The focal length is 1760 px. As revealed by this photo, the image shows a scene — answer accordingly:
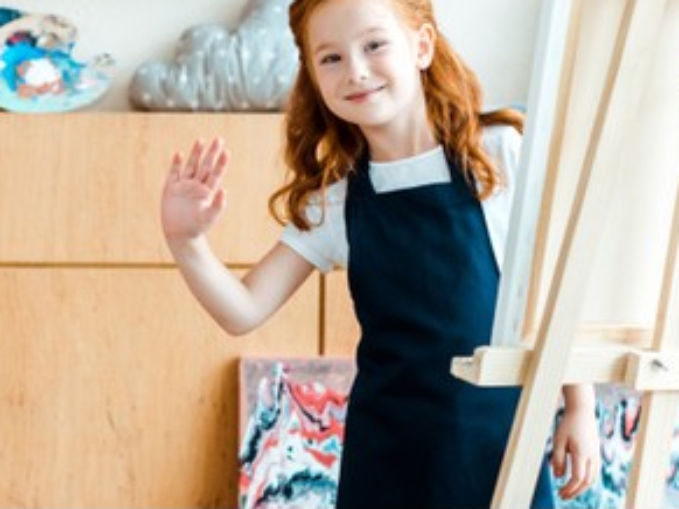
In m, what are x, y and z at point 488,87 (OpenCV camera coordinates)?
(0.27, -0.31, 3.34)

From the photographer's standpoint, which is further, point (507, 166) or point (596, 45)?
point (507, 166)

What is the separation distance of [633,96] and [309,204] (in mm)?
403

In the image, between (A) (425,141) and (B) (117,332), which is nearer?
(A) (425,141)

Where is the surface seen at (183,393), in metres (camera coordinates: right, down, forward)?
(-0.26, 0.24, 2.99)

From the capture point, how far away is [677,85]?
59.2 inches

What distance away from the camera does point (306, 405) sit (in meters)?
3.00

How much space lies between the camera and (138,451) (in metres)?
2.99

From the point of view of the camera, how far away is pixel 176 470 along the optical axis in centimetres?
300

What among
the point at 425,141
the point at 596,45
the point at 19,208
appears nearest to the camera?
the point at 596,45

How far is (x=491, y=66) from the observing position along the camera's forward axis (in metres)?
3.35

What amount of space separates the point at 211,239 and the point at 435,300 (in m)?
1.27

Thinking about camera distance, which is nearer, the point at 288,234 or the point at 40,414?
the point at 288,234

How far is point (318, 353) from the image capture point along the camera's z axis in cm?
302

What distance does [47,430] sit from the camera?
9.74 ft

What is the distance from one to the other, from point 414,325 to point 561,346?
25 cm

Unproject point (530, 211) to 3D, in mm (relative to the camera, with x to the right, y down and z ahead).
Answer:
(160, -37, 1529)

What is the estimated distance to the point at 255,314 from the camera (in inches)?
69.3

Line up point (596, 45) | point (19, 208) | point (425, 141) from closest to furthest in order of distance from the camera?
point (596, 45) → point (425, 141) → point (19, 208)

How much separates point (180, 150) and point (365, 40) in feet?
4.35

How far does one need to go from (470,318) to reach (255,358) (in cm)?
130

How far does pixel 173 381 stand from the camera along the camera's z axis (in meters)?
2.98

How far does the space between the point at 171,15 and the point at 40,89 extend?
335mm
